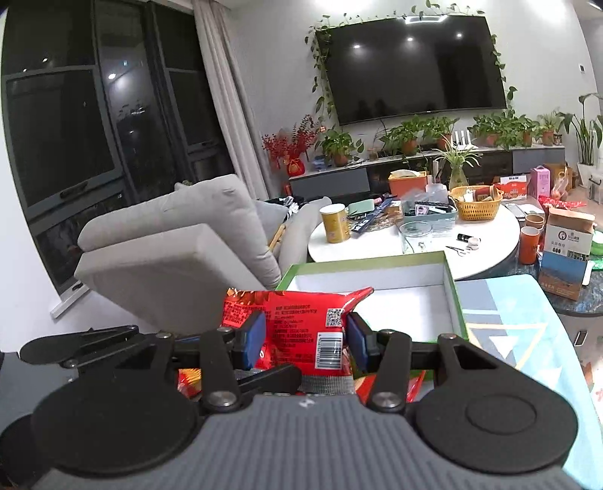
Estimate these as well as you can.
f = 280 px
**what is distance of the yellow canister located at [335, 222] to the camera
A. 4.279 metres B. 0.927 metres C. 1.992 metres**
B

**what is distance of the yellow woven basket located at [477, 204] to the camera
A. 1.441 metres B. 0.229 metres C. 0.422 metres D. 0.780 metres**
D

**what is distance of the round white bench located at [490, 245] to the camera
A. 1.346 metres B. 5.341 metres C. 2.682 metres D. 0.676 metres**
D

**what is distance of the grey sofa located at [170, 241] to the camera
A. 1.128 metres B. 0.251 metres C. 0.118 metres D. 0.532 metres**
D

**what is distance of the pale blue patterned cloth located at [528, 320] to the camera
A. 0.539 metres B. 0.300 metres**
B

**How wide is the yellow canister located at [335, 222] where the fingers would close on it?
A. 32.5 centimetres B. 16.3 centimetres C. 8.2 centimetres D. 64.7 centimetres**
C

